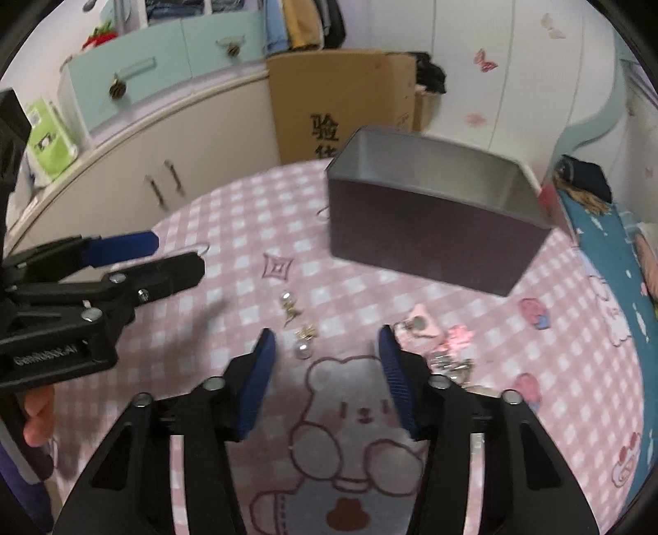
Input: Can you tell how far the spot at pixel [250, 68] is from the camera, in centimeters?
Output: 71.7 cm
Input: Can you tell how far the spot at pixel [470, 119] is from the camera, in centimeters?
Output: 101.3 cm
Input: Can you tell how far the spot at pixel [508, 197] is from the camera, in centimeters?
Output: 17.3 cm
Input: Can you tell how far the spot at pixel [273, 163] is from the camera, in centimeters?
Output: 95.6 cm
